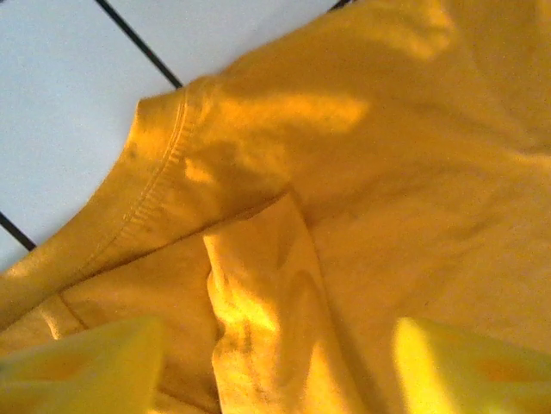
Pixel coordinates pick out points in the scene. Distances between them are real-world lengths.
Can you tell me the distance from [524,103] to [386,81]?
3.39 inches

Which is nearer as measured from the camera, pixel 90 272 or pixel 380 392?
pixel 90 272

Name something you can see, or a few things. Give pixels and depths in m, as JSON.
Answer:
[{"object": "ribbed collar", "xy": [147, 191], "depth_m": 0.161}]

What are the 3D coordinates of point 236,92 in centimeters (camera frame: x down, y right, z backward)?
(-5.6, -1.8, -16.4)

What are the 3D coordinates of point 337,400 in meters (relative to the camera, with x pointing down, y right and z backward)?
(0.094, 0.032, -0.167)

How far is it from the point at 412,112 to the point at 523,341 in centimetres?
14.8

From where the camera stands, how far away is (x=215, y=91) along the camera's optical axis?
0.160 m

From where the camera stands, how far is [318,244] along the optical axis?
182 millimetres

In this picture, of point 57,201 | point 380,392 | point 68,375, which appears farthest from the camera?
point 380,392

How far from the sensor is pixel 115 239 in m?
0.159

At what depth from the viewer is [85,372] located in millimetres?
66

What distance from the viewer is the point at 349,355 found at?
0.178 m

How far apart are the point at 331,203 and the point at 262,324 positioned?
0.232 ft

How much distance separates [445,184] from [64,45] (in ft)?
0.663

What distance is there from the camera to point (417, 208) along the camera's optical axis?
18.4cm

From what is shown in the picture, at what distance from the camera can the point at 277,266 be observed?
0.168m

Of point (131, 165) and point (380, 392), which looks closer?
point (131, 165)

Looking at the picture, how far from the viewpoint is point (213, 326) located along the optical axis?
0.166 m
